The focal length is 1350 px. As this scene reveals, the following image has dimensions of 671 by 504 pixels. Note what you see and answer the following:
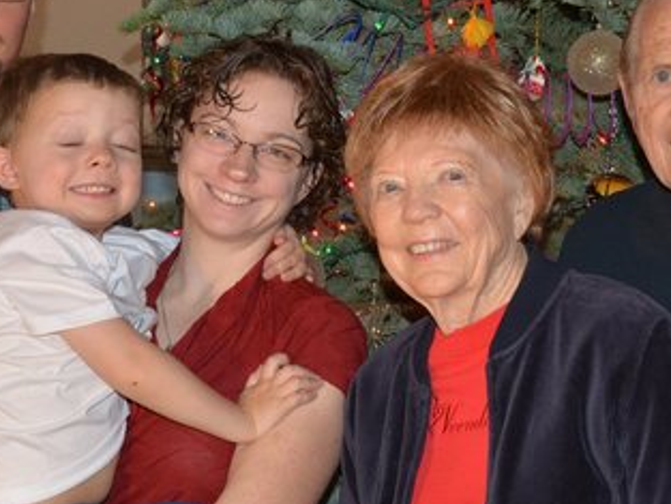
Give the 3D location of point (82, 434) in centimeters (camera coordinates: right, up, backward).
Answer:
(-36, -26, -193)

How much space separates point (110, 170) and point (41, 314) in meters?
0.28

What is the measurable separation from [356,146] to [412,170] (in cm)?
11

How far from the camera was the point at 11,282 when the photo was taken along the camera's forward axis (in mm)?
1943

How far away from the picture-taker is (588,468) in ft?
5.25

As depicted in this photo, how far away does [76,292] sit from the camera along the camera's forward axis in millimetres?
1921

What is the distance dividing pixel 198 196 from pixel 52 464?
44cm

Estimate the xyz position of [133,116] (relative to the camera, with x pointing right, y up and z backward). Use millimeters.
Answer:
(-319, 214, -2141)

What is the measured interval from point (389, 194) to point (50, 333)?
0.53m

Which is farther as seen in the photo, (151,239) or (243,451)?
(151,239)

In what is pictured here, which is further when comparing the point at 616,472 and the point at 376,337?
the point at 376,337

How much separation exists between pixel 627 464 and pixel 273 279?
670mm

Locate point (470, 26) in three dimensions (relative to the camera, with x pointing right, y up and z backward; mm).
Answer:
(227, 378, -2269)

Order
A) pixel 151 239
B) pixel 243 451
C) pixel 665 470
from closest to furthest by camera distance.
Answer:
pixel 665 470 → pixel 243 451 → pixel 151 239

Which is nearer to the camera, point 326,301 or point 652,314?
point 652,314

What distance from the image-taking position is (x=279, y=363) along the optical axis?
1.88 meters

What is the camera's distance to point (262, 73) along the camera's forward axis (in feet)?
6.66

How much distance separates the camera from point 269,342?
1.98 meters

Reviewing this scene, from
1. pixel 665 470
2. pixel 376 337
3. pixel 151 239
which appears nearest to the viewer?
pixel 665 470

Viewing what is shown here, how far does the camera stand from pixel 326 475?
75.2 inches

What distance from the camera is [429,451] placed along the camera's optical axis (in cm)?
175

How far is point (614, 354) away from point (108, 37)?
3944 millimetres

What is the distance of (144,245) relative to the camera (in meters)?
2.20
